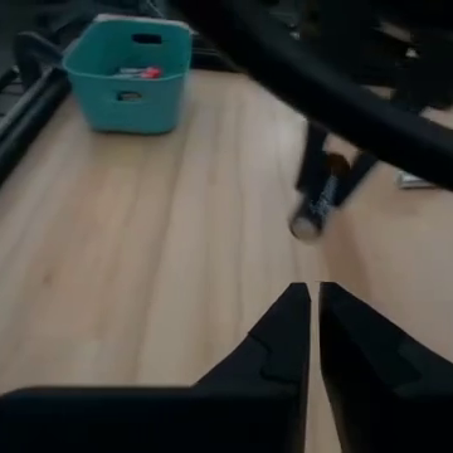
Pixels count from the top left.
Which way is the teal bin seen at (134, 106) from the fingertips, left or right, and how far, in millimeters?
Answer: 135 to the left
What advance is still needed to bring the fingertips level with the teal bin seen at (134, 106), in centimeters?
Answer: 28.3
